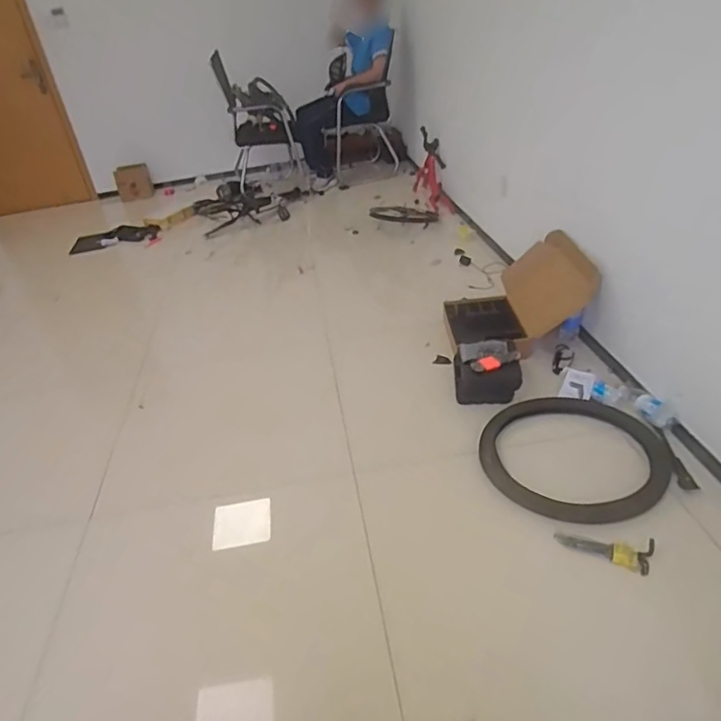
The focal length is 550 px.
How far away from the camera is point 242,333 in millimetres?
2497

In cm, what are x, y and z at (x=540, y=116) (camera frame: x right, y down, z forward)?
(72.3, -98.0, 232.4)

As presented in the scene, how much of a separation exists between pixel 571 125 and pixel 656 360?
3.266 ft

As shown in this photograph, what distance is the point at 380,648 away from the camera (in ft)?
3.79

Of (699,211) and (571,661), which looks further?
(699,211)

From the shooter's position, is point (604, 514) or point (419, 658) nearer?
point (419, 658)

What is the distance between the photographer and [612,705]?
1.01 meters

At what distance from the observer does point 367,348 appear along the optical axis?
2174 millimetres

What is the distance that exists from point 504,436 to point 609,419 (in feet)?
1.05

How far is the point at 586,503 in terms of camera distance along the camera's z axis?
4.583ft

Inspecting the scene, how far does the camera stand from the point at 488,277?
2.53 metres

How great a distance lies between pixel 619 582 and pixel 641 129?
55.66 inches

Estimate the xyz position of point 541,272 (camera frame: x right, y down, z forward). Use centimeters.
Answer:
(65.3, -31.3, 205.0)

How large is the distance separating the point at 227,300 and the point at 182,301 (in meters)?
0.23

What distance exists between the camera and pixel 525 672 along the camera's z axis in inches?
42.15

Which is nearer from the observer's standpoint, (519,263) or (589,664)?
(589,664)

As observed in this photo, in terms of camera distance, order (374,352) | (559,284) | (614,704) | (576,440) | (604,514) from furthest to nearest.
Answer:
(374,352) → (559,284) → (576,440) → (604,514) → (614,704)

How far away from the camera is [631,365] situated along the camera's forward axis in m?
1.79

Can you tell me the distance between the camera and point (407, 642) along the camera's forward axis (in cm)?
115.7

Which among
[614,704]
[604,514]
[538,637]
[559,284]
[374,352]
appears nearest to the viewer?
[614,704]

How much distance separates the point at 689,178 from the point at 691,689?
137.4cm

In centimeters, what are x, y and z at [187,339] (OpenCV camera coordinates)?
(-75.1, -9.1, 233.9)

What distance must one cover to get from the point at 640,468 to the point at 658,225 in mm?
791
